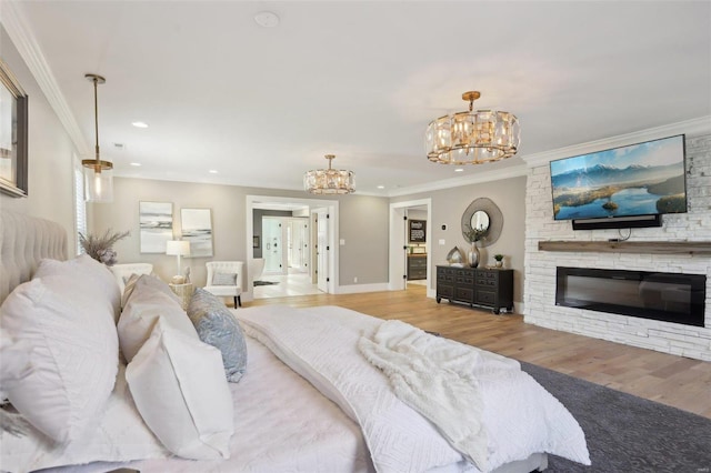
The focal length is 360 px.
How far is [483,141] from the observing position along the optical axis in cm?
275

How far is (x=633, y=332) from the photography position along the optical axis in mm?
4258

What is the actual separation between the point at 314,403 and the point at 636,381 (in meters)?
3.26

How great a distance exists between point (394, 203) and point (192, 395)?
7.92 meters

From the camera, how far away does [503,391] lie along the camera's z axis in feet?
5.22

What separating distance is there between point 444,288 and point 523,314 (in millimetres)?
1487

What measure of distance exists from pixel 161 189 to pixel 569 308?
22.8 feet

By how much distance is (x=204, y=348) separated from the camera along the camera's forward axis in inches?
49.3

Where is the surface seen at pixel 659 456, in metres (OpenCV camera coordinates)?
(1.79, 1.30, 2.09)

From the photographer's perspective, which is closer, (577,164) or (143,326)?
(143,326)

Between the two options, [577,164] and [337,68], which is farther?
[577,164]

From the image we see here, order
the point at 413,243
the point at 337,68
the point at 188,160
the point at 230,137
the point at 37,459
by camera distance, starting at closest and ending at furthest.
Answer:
the point at 37,459 → the point at 337,68 → the point at 230,137 → the point at 188,160 → the point at 413,243

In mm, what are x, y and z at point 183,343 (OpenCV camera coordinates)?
(-573, 358, 1188)

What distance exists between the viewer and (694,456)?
6.87 feet

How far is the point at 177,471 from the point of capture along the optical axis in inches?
41.8

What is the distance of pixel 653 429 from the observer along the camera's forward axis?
238 centimetres

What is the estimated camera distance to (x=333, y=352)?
5.97 feet

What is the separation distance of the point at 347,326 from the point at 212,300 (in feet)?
2.83

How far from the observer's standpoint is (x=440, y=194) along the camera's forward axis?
7.57 meters

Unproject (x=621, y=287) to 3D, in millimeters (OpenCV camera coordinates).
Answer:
(3315, 630, 4434)

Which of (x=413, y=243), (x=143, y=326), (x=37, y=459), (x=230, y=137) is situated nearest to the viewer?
(x=37, y=459)

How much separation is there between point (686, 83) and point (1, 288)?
452 centimetres

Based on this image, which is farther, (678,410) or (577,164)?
(577,164)
